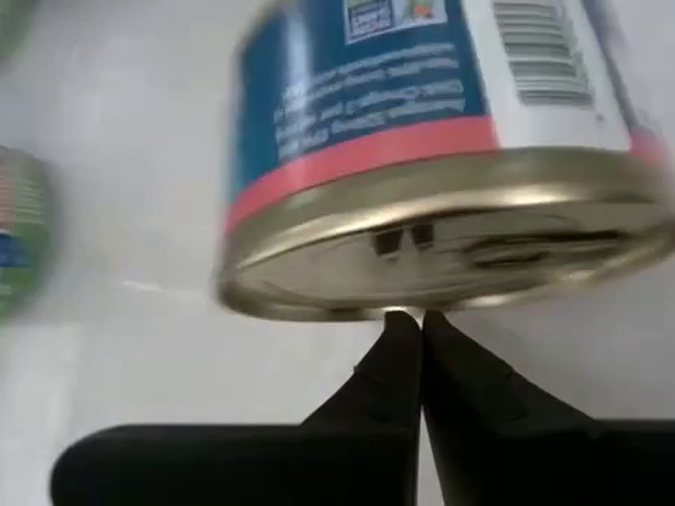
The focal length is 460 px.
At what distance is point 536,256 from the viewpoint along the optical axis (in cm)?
8.6

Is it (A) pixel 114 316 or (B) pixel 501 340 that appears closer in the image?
(B) pixel 501 340

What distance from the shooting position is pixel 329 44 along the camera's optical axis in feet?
0.21

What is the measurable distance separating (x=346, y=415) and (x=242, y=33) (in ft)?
0.55

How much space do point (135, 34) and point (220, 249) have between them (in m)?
0.11

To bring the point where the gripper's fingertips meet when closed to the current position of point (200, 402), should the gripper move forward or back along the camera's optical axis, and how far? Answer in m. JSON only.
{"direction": "forward", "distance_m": 0.063}

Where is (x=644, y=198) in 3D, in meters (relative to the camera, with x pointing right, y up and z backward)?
(0.043, 0.008, -0.060)

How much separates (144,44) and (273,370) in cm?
15.1

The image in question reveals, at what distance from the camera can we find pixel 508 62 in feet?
0.20

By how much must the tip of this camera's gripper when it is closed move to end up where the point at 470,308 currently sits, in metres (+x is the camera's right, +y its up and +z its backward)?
(0.019, 0.004, -0.020)

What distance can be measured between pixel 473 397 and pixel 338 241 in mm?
30

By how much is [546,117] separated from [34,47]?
0.864 feet

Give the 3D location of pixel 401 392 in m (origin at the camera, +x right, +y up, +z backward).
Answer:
(0.009, -0.020, -0.066)

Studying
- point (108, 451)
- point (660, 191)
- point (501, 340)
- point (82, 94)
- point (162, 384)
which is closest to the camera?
point (108, 451)

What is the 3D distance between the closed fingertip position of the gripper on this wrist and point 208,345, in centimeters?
9.3

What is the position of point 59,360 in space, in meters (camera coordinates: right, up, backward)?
(-0.119, -0.046, -0.204)

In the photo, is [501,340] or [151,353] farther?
[151,353]

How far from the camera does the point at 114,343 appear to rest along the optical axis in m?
0.19

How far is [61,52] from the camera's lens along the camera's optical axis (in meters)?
0.23

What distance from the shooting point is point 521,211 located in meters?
0.06

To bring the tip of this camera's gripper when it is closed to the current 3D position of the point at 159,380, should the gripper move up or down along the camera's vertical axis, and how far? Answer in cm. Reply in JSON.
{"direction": "down", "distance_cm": 2.9}

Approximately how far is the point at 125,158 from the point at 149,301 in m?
0.06

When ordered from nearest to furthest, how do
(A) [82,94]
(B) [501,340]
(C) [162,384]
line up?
(B) [501,340], (C) [162,384], (A) [82,94]

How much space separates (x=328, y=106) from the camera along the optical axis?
0.209 ft

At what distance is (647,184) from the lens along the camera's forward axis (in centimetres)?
6.1

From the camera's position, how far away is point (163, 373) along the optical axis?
180 mm
